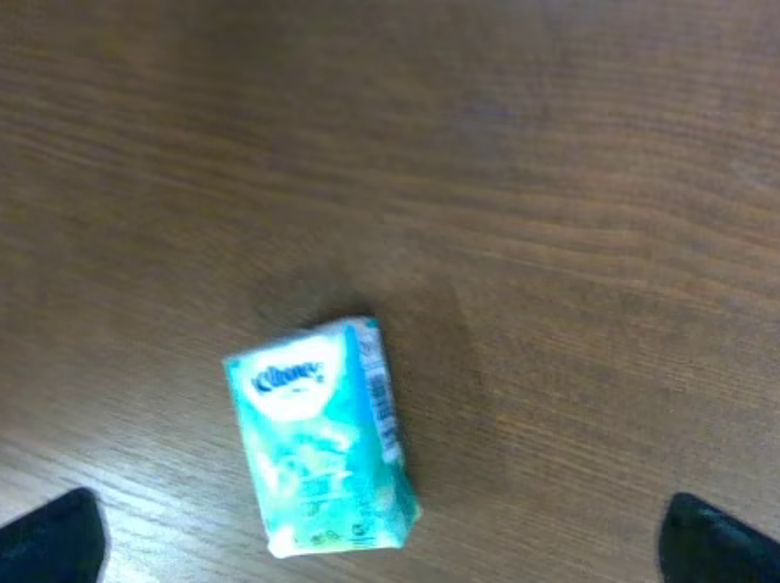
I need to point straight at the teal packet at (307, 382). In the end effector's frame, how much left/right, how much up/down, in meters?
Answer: left 0.024 meters, down 0.029 meters
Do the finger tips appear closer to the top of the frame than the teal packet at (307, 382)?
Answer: no
